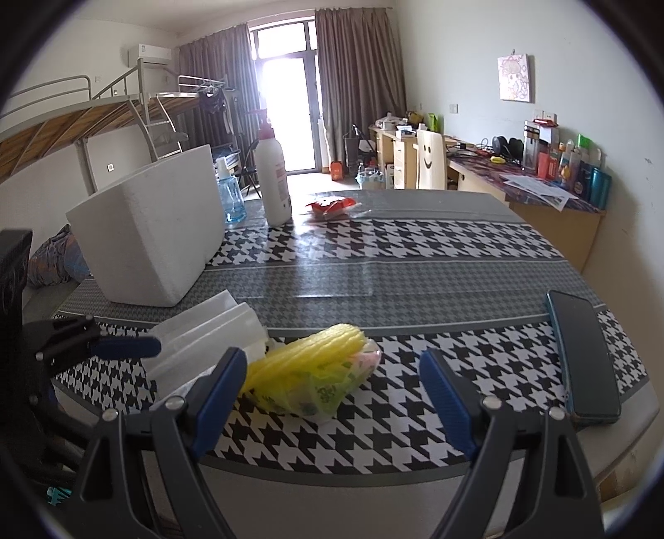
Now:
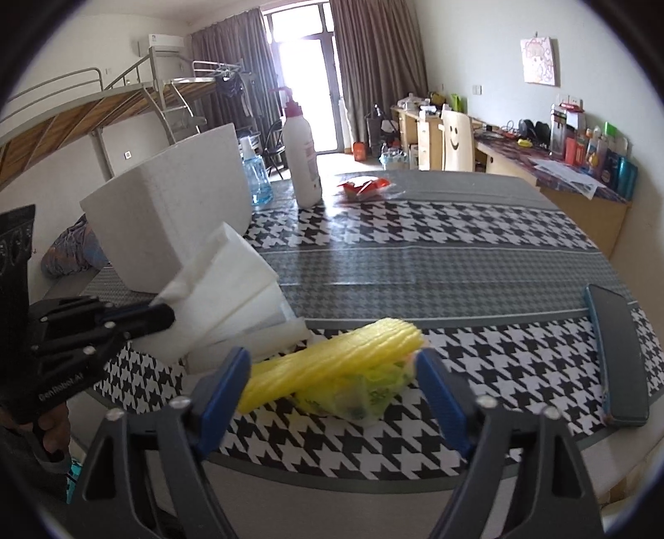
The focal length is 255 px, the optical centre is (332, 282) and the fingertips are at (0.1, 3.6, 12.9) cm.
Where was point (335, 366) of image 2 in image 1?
[285, 365]
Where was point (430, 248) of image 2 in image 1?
[389, 263]
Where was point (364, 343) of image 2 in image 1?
[311, 344]
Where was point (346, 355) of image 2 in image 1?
[295, 354]
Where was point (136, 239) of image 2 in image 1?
[118, 253]
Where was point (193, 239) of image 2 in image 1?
[170, 254]
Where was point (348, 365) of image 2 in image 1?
[296, 364]
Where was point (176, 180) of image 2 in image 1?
[155, 197]
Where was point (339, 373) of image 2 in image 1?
[289, 371]
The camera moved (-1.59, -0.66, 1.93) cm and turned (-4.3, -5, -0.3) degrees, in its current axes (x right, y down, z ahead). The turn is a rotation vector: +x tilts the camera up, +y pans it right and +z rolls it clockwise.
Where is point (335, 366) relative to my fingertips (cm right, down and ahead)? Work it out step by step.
Match in image 1: (285, 365)
Lens distortion: too large to triangulate
Estimated depth ≈ 12.4 cm
Right of the camera = (x - centre x) · depth / focal length = (335 - 332) · 12.4 / 255 = 0.1 cm
Down from the camera = (y - centre y) · depth / focal length = (366 - 282) · 12.4 / 255 = 4.1 cm
From the fingertips = (right, down, depth) - fingertips = (0.1, 4.1, 12.4) - (0.1, 3.6, 12.9) = (0.0, 0.5, -0.5) cm
Between the fingers? yes
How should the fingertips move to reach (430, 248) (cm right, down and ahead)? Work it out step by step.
Match in image 1: (389, 263)
Lens distortion: too large to triangulate
Estimated depth ≈ 27.0 cm
Right of the camera ≈ 10.9 cm
Down from the camera ≈ -3.8 cm
From the fingertips = (right, down, depth) - fingertips = (10.9, -3.8, 27.0) - (0.1, 3.6, 12.9) = (10.8, -7.4, 14.1) cm
Between the fingers? no
